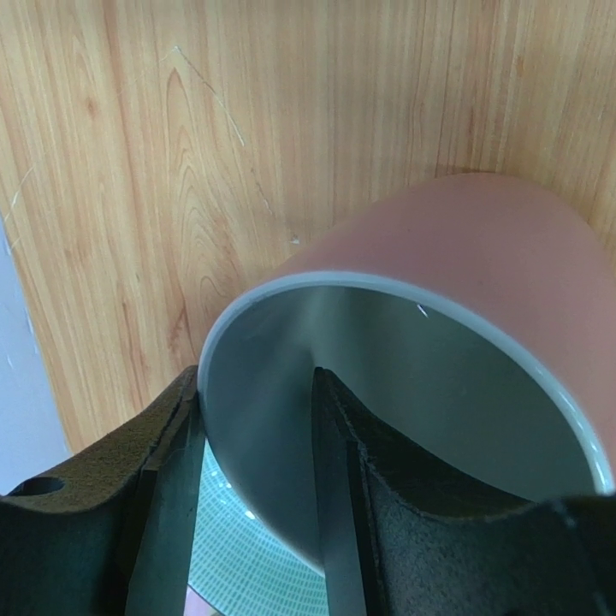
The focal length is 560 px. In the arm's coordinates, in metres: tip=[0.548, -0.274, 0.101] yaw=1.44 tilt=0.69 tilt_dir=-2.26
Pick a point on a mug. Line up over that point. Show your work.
Mug: pixel (478, 243)
Where the gripper would land: (384, 276)
Gap right in the picture ~ 0.046 m
Gap up in the picture ~ 0.050 m
Picture right, in the arm's axes = (cos(yaw), sin(yaw)) = (cos(1.44), sin(1.44)) = (0.130, 0.991)
Picture up, in the arm's axes = (-sin(yaw), cos(yaw)) = (-0.991, 0.130)
Move = gap right * picture right + gap up * picture up = 0.046 * (0.130, 0.991) + 0.050 * (-0.991, 0.130) = (-0.044, 0.052) m
Goal = tip + move = (0.548, -0.274) + (-0.044, 0.052) = (0.504, -0.222) m
Length of the move = sqrt((-0.044)**2 + 0.052**2) = 0.068 m
Lined up to begin with (within 0.02 m)? 0.068 >= 0.02, so no
